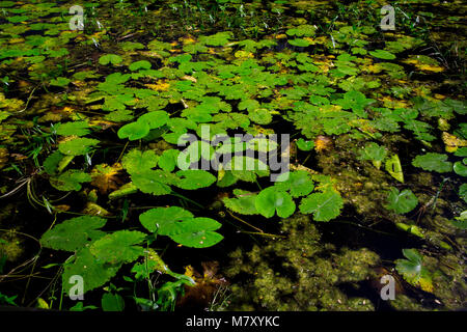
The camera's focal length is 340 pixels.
Do you think the lily pad seen at (322, 205) or the floating leaf seen at (74, 233) is bigger in real life?

the floating leaf

Could you estimate how far the floating leaf seen at (74, 233) is from the camera? A rough figure will do.

approximately 1.2 metres

Not the pixel distance, the real one: how far is the floating leaf seen at (74, 233) from the lily pad seen at (322, 205)? A rough figure will do.

approximately 0.9 metres

